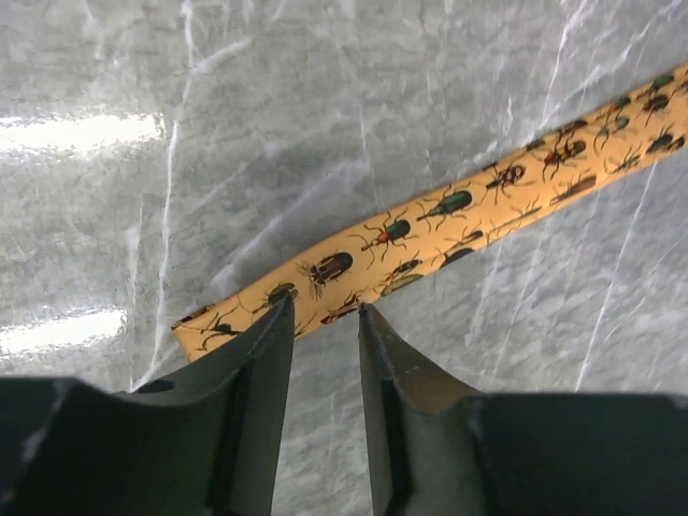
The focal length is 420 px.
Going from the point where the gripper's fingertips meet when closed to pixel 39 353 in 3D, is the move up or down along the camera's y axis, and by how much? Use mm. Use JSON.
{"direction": "down", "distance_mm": 22}

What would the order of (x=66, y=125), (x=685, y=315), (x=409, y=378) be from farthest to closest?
(x=685, y=315) > (x=66, y=125) > (x=409, y=378)

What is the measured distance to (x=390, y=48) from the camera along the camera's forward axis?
0.20m

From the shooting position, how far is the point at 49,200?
16.8cm

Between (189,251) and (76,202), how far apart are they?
0.05 metres

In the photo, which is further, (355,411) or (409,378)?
(355,411)

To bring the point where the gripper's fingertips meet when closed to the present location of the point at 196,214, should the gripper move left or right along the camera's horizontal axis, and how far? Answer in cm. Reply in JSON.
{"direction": "left", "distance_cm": 6.0}

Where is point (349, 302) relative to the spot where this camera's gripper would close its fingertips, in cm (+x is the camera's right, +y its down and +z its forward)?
(1.0, 0.3, 6.2)

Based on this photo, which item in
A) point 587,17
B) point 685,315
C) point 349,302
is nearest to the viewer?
point 349,302

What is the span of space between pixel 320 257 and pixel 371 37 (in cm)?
10.7

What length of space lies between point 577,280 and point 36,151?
0.30 meters

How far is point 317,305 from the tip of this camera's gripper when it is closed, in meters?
0.05

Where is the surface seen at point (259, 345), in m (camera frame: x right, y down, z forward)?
(-0.020, 0.020, 0.100)

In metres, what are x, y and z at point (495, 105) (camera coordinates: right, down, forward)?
(0.083, -0.084, 0.228)

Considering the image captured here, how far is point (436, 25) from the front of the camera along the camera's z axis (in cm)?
20.8

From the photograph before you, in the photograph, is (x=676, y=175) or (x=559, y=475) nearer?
(x=559, y=475)

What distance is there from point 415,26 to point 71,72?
0.15 metres

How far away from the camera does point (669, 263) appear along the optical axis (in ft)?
1.00

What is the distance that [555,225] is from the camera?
26.1 cm

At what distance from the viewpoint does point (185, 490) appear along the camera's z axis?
57 mm

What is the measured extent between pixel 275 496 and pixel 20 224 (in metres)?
0.18

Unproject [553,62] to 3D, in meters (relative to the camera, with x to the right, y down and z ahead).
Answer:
(0.119, -0.112, 0.235)

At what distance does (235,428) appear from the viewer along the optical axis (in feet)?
0.23

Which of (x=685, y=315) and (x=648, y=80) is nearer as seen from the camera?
(x=648, y=80)

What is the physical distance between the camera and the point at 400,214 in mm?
215

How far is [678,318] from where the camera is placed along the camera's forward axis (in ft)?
1.06
